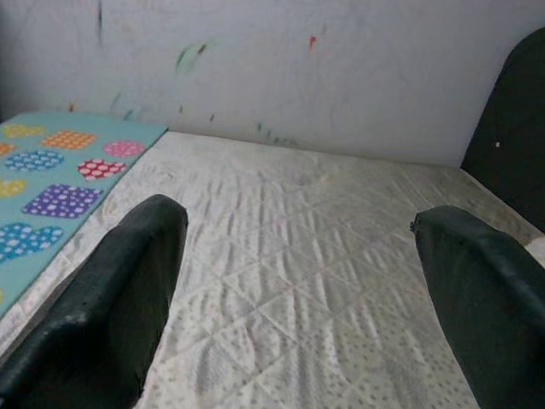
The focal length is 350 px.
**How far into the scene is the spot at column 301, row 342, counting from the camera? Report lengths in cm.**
57 centimetres

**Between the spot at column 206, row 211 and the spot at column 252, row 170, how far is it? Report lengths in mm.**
299 millimetres

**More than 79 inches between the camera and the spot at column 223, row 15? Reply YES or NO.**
NO

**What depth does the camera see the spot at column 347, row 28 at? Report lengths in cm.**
122 centimetres

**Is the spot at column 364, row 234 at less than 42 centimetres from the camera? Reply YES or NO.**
NO

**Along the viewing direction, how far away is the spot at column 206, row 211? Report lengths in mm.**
881 millimetres

